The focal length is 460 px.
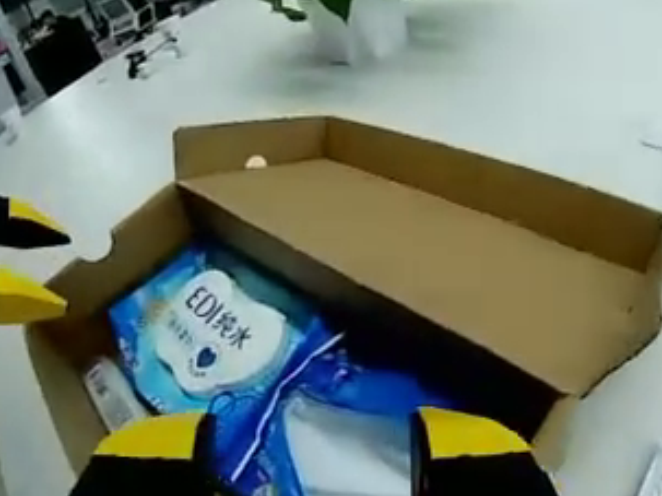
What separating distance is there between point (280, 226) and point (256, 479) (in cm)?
13.6

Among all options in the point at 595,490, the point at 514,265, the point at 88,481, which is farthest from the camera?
the point at 514,265

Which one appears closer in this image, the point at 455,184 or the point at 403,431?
the point at 403,431

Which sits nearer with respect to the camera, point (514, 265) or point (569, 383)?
point (569, 383)

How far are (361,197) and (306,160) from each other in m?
0.10

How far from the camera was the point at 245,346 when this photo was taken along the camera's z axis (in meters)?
0.26

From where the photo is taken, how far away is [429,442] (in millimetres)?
85

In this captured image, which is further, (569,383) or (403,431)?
(403,431)

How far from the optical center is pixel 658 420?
18.4 centimetres

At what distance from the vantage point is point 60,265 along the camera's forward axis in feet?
1.54

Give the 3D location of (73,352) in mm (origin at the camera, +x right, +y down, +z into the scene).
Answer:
(-188, 81, 295)

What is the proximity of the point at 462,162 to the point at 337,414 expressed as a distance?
7.94 inches

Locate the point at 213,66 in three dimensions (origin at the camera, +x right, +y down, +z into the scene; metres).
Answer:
(-0.234, -0.359, 0.844)

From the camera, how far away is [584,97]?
1.328 ft

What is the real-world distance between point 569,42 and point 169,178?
54.3 centimetres

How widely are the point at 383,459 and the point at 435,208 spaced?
184mm

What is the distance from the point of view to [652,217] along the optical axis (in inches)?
8.81

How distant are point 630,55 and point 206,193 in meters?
0.51

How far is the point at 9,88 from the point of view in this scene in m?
1.72

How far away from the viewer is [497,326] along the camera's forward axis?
0.17m

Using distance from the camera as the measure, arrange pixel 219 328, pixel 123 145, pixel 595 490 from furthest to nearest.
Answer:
pixel 123 145, pixel 219 328, pixel 595 490

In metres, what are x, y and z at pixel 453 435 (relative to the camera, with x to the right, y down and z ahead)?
(0.025, 0.039, 0.086)

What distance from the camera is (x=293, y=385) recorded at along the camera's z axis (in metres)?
0.22
